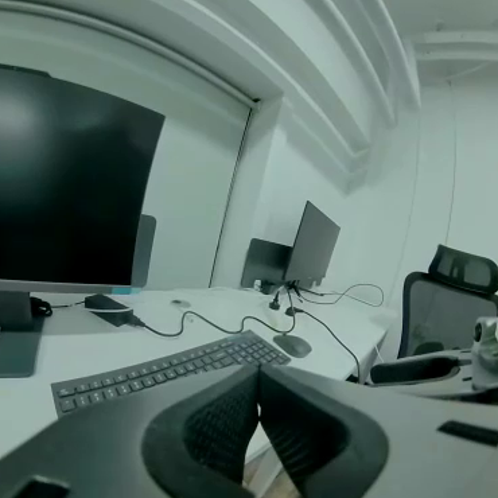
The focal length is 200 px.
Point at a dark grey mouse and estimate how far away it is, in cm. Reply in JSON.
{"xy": [291, 346], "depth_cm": 49.6}
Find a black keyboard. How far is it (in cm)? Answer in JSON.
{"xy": [166, 374], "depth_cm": 27.8}
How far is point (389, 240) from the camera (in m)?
1.384
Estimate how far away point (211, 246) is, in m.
1.070
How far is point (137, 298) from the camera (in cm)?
57.1
